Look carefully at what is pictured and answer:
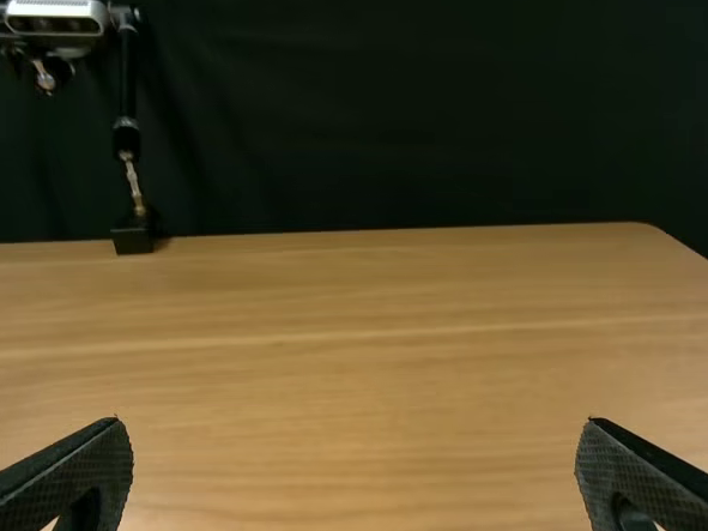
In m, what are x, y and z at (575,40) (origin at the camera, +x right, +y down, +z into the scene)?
(0.300, -0.305, 0.631)

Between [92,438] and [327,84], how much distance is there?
0.645 meters

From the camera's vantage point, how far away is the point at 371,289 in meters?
0.506

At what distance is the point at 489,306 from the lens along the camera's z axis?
0.475 m

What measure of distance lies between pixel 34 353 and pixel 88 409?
4.25 inches

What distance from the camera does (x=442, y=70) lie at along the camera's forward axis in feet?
2.127

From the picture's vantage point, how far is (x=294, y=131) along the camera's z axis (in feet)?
2.253

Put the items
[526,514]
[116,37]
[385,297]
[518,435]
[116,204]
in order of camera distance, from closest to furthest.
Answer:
1. [526,514]
2. [518,435]
3. [385,297]
4. [116,37]
5. [116,204]

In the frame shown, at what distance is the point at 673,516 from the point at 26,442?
393 mm

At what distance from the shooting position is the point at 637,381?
37.5 cm

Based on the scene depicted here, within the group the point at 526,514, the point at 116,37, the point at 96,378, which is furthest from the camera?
the point at 116,37

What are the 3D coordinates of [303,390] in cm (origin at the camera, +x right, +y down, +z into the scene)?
(-4.0, 10.0, 37.1)

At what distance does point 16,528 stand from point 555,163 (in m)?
0.752

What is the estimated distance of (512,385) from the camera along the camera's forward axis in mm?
374

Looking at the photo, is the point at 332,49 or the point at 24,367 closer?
the point at 24,367

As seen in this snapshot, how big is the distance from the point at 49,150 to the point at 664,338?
822mm

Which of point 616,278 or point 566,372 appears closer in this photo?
point 566,372

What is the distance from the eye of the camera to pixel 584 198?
28.47 inches

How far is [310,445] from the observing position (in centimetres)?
32.4

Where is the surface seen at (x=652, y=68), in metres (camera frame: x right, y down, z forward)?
(0.414, -0.273, 0.645)

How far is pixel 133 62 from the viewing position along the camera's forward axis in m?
0.613

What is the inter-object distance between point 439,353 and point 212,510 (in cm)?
22.1
